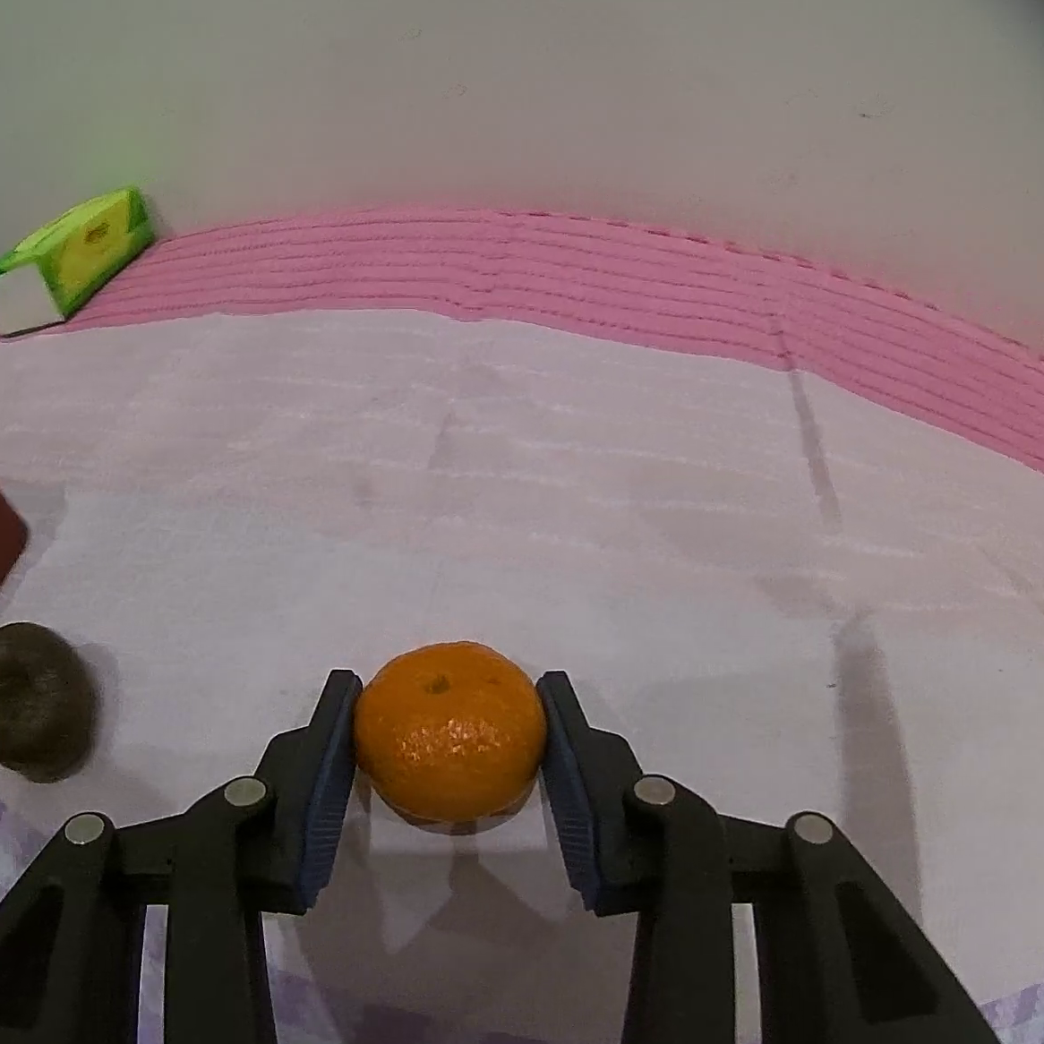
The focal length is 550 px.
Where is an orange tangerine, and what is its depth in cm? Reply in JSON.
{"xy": [450, 740], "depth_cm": 8.8}
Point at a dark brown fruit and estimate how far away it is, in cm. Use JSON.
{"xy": [21, 705], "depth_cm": 10.7}
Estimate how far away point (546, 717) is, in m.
0.10
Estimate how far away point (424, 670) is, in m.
0.10
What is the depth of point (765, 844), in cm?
6.3
